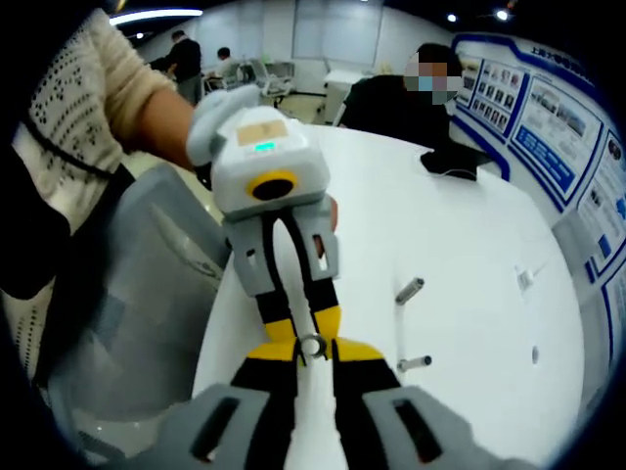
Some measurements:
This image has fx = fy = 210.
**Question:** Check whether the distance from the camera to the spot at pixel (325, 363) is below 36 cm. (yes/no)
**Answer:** Yes

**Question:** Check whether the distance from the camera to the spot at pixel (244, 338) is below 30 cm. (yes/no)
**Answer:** Yes

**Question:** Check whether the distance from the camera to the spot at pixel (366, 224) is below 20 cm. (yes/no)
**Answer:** No

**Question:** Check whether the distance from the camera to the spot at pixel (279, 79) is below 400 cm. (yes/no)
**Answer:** Yes

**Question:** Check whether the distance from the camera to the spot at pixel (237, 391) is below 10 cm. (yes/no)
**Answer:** Yes

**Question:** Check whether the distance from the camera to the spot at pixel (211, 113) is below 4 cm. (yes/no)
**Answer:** No

